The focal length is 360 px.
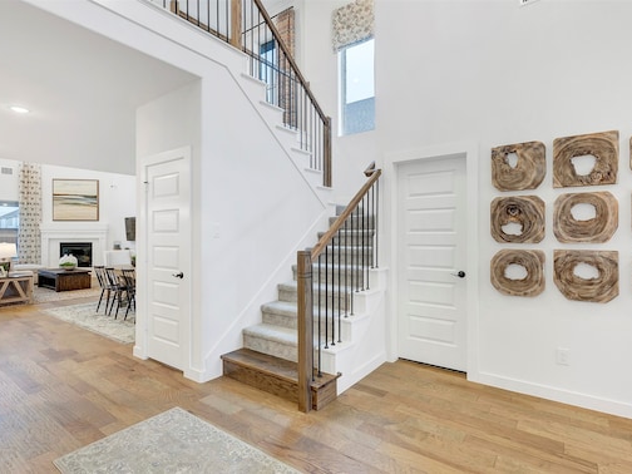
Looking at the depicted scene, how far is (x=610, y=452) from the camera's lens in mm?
2025

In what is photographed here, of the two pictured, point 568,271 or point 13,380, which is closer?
point 568,271

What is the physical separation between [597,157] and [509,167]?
571 millimetres

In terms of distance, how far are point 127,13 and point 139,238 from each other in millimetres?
2101

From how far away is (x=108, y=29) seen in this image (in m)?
2.47

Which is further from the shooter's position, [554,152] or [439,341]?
[439,341]

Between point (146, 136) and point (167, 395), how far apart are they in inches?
99.2

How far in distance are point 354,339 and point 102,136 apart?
4.20 m

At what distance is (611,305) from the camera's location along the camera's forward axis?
246 cm

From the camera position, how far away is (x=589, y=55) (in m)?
2.50

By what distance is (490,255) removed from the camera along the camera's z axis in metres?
2.95

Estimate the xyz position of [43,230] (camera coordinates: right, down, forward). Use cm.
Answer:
(-739, -18, 995)

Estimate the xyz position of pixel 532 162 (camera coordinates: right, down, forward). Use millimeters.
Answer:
(1697, -583, 2717)

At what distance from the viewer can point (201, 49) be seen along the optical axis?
10.1 ft

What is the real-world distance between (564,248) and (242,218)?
2.77 m

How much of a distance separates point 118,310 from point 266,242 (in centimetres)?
362

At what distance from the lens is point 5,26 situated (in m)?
2.35

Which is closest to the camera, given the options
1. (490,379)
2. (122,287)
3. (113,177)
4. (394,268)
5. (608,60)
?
(608,60)

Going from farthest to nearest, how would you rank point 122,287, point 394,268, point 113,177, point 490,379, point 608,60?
1. point 113,177
2. point 122,287
3. point 394,268
4. point 490,379
5. point 608,60

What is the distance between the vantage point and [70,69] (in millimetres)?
2907

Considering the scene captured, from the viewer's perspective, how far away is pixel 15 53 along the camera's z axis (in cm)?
268

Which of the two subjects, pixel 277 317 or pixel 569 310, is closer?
pixel 569 310

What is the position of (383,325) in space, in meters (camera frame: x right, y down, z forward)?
(0.67, 0.88, 3.52)
